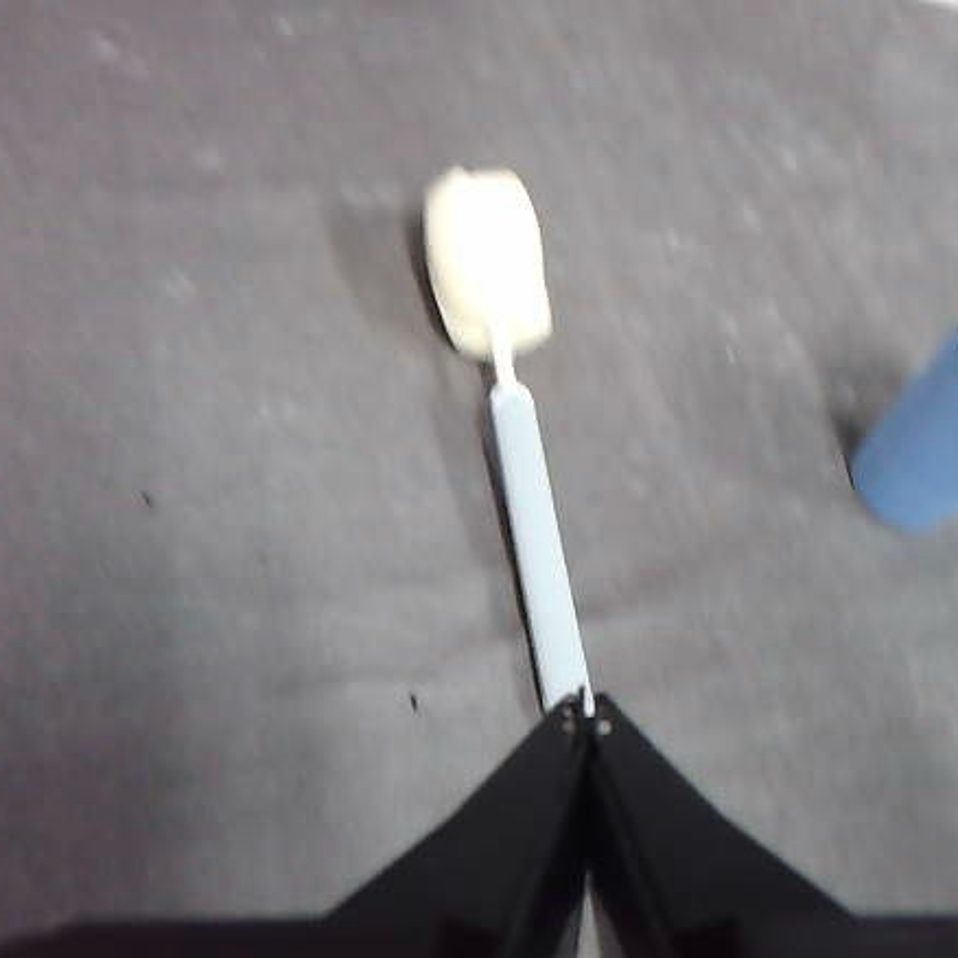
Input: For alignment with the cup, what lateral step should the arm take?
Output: Right by 163mm.
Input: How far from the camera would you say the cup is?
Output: 440mm.
